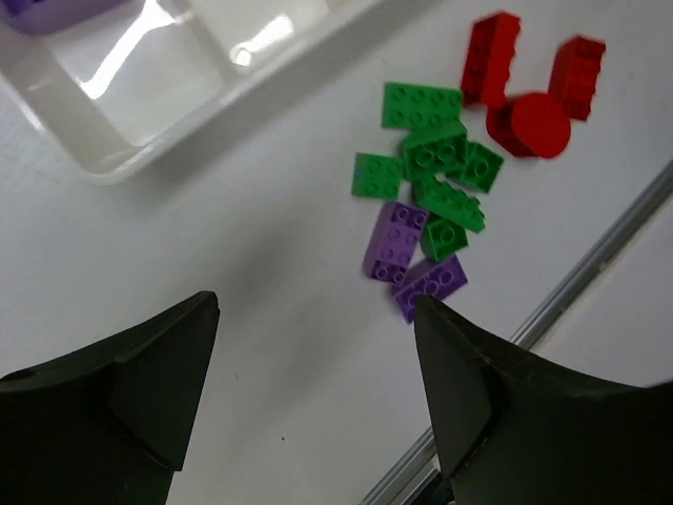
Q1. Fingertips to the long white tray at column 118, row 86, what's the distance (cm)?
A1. 20.2 cm

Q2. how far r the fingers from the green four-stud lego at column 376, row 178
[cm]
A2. 17.5 cm

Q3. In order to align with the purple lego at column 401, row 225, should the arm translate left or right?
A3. right

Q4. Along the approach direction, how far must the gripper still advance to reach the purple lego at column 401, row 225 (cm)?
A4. 14.0 cm

